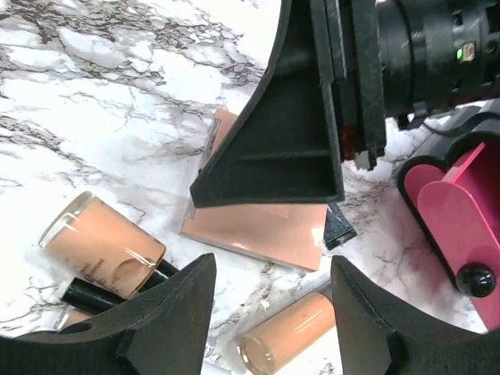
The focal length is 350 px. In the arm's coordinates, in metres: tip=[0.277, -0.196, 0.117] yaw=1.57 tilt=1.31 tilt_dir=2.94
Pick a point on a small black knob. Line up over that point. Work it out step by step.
Small black knob: pixel (475, 277)
Where the gripper would land: (183, 294)
Offset right in the image ≈ 0.211 m
Offset up in the image ≈ 0.021 m
Image right, in the arm's axes = (cos(yaw), sin(yaw)) = (cos(1.57), sin(1.57)) = (0.001, 1.000)
Image up, in the arm's axes = (-sin(yaw), cos(yaw)) = (-1.000, 0.001)
Move = offset right × image right + offset up × image up = 0.211 × (0.001, 1.000) + 0.021 × (-1.000, 0.001) = (-0.021, 0.211) m
New position = tip + move = (0.277, -0.196) + (-0.021, 0.211) = (0.256, 0.015) m
Distance to move = √((-0.021)² + 0.211²) = 0.212 m
Lined up before moving (within 0.02 m)? 0.212 ≥ 0.02, so no
